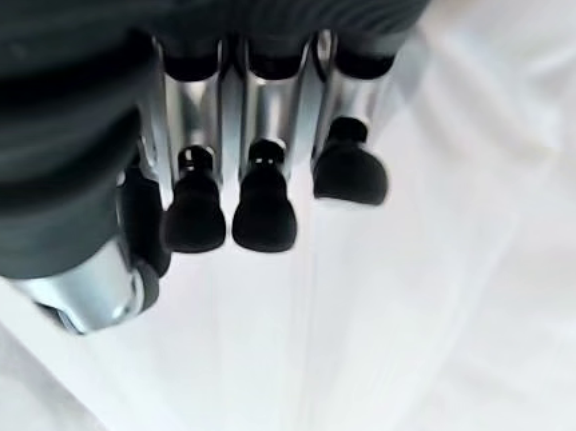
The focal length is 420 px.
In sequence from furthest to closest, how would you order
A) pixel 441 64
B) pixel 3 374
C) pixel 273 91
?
pixel 3 374, pixel 441 64, pixel 273 91

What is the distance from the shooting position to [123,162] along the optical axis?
2.73 inches

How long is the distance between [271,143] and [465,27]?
0.071 metres

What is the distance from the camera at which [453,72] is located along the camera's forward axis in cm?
14.3

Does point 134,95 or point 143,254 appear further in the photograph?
point 143,254

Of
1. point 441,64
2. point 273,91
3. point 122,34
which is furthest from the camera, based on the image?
point 441,64

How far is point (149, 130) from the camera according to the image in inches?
4.05

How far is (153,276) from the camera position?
11.1 centimetres

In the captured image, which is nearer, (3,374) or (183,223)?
(183,223)

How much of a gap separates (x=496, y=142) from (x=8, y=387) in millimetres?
562

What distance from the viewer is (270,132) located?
0.105 meters

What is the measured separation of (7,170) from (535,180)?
159mm

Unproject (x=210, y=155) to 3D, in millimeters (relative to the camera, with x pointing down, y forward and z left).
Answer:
(-15, 106, 20)

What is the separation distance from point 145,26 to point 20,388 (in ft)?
1.856

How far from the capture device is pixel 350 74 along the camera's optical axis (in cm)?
9.3

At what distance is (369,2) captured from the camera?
0.245ft

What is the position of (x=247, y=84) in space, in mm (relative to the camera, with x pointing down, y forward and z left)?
(-29, 96, 9)

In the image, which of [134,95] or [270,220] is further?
[270,220]

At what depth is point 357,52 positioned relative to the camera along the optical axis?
9.0 centimetres

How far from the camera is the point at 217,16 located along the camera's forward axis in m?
0.076

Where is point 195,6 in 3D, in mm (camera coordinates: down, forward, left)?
(-33, 67, 15)

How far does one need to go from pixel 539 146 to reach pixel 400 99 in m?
0.045
